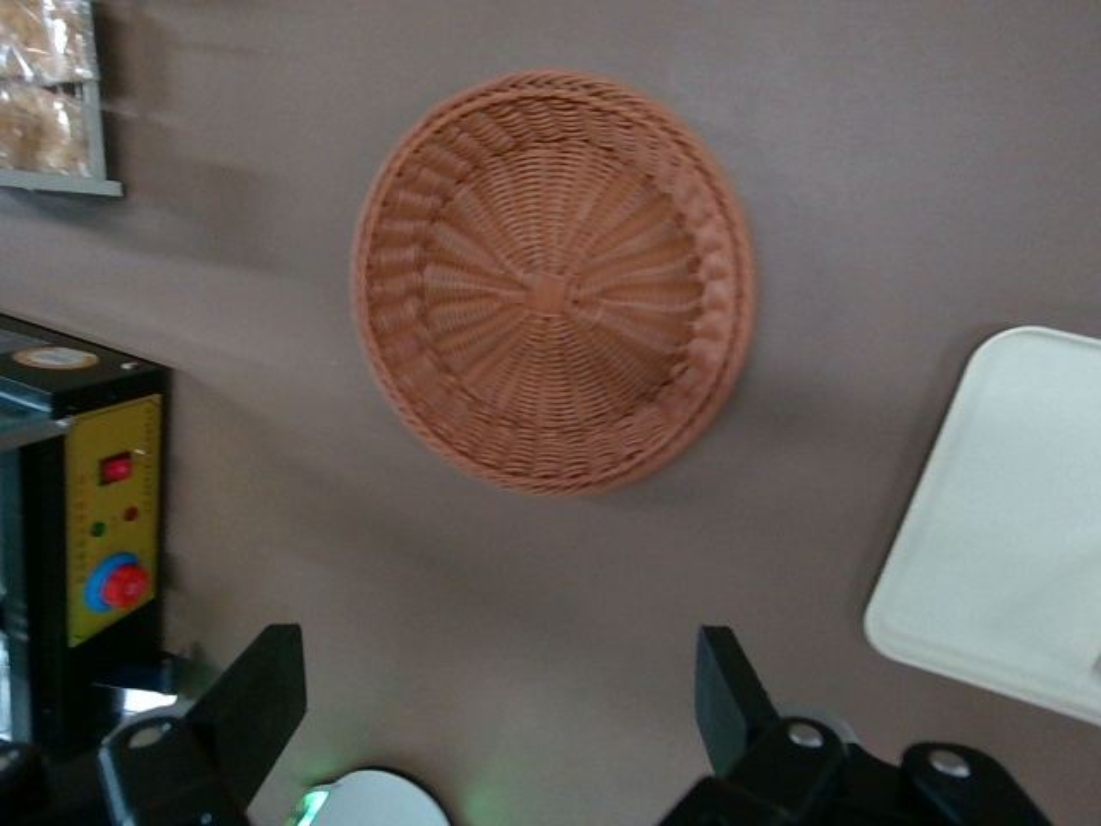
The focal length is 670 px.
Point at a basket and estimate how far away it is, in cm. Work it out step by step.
Pixel: (553, 262)
Opposite edges: (407, 136), (701, 430)
Size in pixels = sqrt((701 - 407)^2 + (430 - 136)^2) = 416 px
Physical size: about 29.0 cm
Depth = focal length * physical size / size in pixels = 670 * 29.0 / 416 = 46.7 cm
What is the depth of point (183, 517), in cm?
68.2
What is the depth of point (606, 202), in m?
0.478
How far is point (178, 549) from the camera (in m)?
0.696
